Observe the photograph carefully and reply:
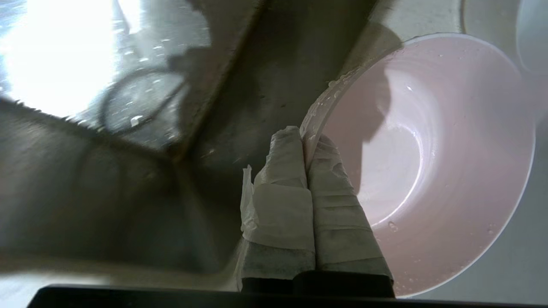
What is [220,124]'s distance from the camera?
356 mm

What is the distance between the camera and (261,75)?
0.34 m
